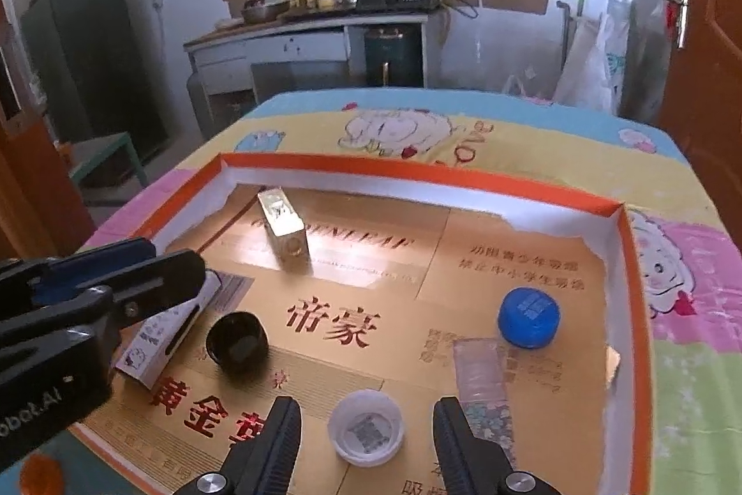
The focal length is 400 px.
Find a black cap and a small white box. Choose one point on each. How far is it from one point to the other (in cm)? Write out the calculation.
Black cap: pixel (237, 344), depth ~ 18.0 cm
Small white box: pixel (161, 337), depth ~ 18.7 cm
Gap across the image ~ 4.7 cm
Depth gap = 18.7 - 18.0 = 0.7 cm
Straight-line distance = sqrt(gap across the image**2 + depth gap**2) = sqrt(4.7**2 + 0.7**2) = 4.8 cm
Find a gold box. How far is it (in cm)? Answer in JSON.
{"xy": [283, 230], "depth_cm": 22.3}
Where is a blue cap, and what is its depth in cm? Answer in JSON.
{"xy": [529, 316], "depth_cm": 17.0}
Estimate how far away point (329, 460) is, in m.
0.15
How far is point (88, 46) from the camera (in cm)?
154.2
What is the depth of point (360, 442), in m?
0.15
